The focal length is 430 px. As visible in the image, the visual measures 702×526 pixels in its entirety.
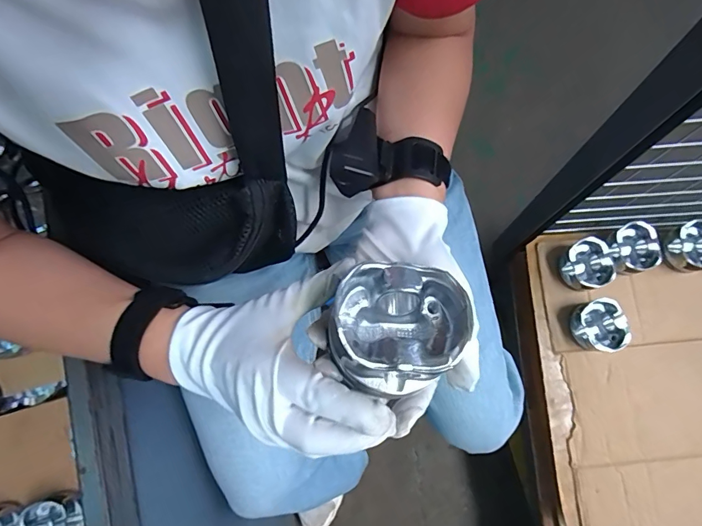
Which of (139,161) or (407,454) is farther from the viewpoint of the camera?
(407,454)

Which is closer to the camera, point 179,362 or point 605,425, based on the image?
point 179,362

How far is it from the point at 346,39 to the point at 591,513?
78.7cm

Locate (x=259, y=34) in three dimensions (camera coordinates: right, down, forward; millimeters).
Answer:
(-44, -113, 217)

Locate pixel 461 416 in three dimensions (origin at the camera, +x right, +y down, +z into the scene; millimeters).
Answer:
(131, 181, 498)

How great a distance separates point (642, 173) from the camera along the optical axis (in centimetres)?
53.1

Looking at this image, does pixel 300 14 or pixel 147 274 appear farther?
pixel 147 274

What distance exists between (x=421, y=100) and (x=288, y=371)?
23.7cm

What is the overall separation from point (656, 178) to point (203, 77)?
59.0cm

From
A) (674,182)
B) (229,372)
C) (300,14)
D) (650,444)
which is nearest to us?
(300,14)

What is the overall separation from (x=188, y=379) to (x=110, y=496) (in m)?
0.134

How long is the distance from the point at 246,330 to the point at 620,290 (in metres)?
0.703

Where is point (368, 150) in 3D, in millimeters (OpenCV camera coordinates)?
(15, -87, 330)

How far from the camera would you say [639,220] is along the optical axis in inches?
28.67

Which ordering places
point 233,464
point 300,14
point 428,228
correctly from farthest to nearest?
point 233,464 → point 428,228 → point 300,14

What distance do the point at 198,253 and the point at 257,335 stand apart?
0.083m

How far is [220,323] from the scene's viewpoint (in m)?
0.310

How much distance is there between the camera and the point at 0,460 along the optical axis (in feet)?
2.521

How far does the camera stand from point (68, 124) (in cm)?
24.1

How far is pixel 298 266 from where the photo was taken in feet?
1.700

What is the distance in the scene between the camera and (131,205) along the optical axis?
1.087 feet

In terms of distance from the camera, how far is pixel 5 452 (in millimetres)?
769

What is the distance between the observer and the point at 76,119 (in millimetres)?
239
